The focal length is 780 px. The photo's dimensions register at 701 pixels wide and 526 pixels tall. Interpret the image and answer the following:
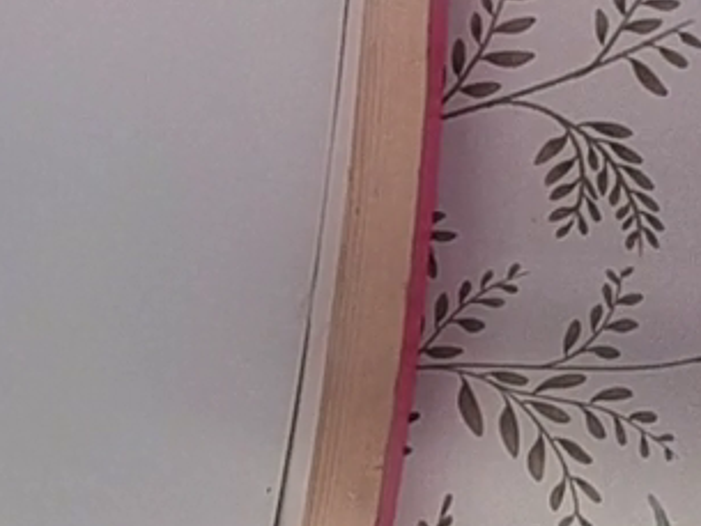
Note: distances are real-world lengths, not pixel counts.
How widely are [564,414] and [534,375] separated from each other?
10 mm

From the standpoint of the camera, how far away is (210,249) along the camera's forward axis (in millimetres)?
178

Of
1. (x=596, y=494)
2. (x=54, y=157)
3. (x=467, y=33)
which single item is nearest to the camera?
(x=596, y=494)

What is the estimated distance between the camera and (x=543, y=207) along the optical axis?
0.161 metres

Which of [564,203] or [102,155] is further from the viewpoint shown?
[102,155]

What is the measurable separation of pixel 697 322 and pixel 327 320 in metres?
0.078

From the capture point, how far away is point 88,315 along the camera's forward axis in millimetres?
184

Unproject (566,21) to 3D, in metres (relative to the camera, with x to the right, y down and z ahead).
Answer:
(0.049, -0.053, 0.166)

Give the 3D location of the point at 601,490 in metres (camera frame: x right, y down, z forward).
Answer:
(0.052, 0.044, 0.149)

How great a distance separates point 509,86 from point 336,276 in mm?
56

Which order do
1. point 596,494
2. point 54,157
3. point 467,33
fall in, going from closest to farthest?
point 596,494, point 467,33, point 54,157

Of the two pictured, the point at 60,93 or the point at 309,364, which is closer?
the point at 309,364

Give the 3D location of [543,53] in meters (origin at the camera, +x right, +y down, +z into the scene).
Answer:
(0.043, -0.046, 0.166)

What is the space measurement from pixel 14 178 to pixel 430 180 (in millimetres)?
111

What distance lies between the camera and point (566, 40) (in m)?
0.166

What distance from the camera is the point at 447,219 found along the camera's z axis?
16.6 cm

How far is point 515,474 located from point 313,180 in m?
0.077

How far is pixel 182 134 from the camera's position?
0.605 ft

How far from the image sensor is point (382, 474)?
0.491 ft

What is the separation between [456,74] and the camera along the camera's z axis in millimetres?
170

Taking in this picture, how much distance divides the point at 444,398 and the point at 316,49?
84mm

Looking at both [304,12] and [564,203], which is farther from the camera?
[304,12]

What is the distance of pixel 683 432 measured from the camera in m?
0.147
